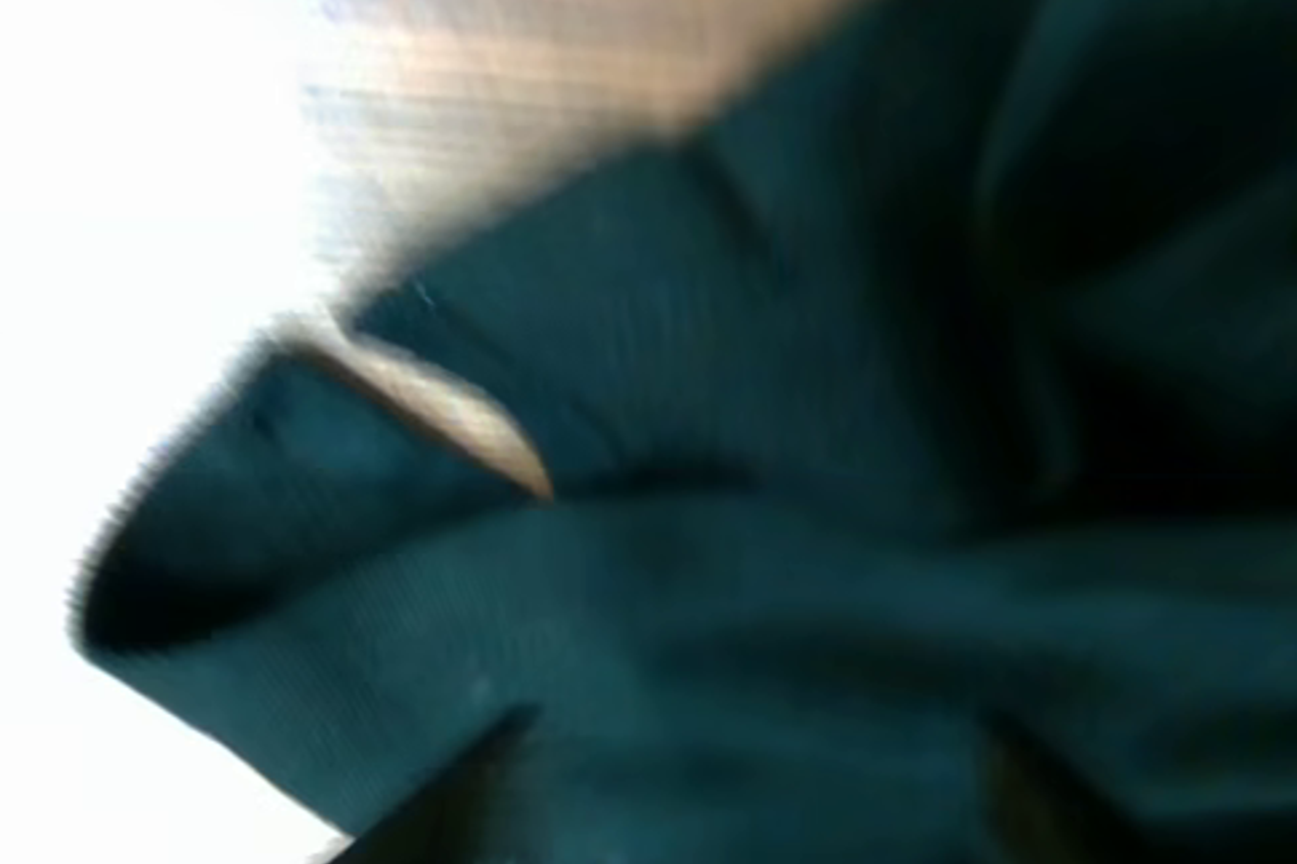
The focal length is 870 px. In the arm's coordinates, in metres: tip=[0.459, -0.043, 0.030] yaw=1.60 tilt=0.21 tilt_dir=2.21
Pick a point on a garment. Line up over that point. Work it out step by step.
Garment: at (1044, 370)
Going straight down, the gripper lands at: (713, 547)
Error right in the picture ≈ 0.052 m
Error up in the picture ≈ 0.028 m
Picture right, in the arm's axes = (cos(yaw), sin(yaw)) = (cos(1.60), sin(1.60)) = (-0.029, 1.000)
Picture up, in the arm's axes = (-sin(yaw), cos(yaw)) = (-1.000, -0.029)
Move = error right × picture right + error up × picture up = 0.052 × (-0.029, 1.000) + 0.028 × (-1.000, -0.029) = (-0.030, 0.051) m
New position = tip + move = (0.459, -0.043) + (-0.030, 0.051) = (0.429, 0.008) m
Length of the move = √((-0.030)² + 0.051²) = 0.059 m
Lined up before the move (within 0.02 m)? 0.059 ≥ 0.02, so no
